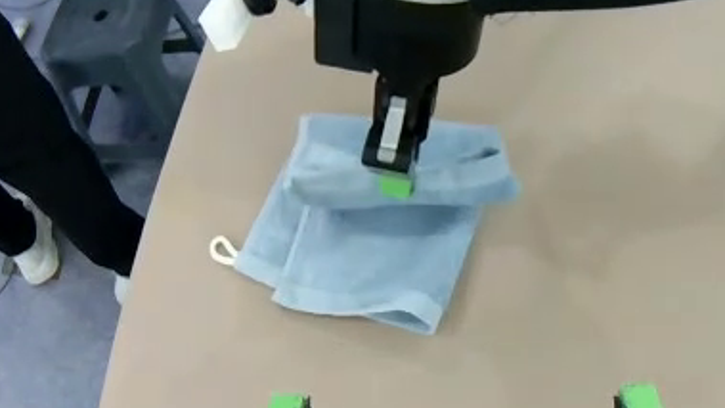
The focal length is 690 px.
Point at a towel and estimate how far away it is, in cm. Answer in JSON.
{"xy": [356, 238], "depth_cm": 57.0}
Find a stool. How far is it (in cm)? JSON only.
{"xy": [113, 20], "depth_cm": 133.1}
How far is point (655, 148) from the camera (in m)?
0.61
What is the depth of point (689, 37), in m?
0.68
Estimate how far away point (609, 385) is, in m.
0.52
